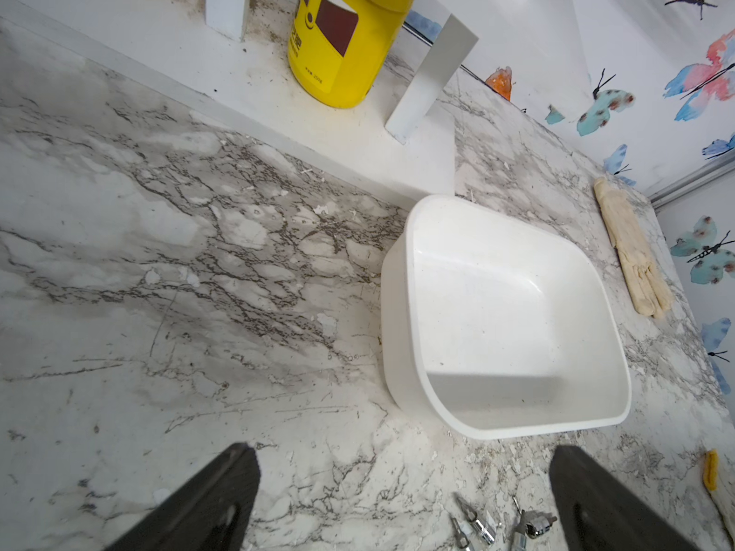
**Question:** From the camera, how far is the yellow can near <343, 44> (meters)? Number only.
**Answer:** 0.232

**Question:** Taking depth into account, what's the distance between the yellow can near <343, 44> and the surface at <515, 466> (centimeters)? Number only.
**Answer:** 34.4

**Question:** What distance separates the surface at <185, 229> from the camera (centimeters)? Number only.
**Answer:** 21.2

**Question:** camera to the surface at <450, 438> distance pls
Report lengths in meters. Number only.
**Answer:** 0.240

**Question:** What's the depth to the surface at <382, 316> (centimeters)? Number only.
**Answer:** 23.7

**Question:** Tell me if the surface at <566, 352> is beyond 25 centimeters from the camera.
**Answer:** yes

